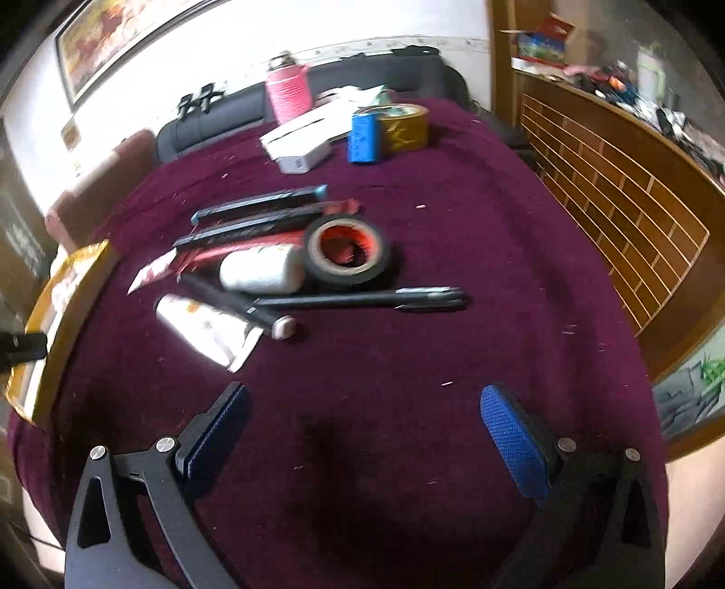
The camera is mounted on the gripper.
> how far is it the surface at x=210, y=127 to the surface at x=463, y=94
(A) 138 centimeters
(B) 63 centimeters
A
> Estimate the true distance between the surface at x=241, y=324 and the surface at x=211, y=119.
(A) 159 centimeters
(B) 95 centimeters
A
> distance from camera to the surface at x=241, y=324?
(A) 10 centimeters
(B) 32 centimeters
(C) 18 centimeters
C
> please estimate depth for the surface at x=463, y=94
(A) 108 centimeters
(B) 43 centimeters
(C) 68 centimeters
(D) 27 centimeters
A
> distance camera the surface at x=257, y=507
(A) 11 centimeters
(B) 6 centimeters
A
